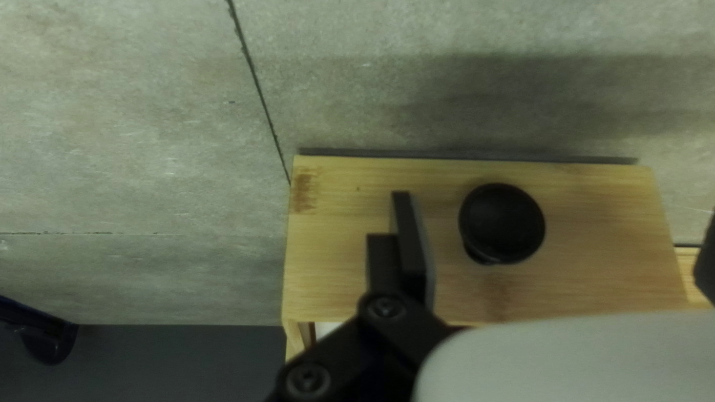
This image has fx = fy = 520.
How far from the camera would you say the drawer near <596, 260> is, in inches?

8.1 inches

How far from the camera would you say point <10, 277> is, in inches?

16.8 inches

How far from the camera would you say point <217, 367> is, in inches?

24.1 inches

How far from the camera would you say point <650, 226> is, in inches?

8.4 inches

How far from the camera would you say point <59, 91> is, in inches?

7.5 inches

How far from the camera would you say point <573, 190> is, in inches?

8.6 inches

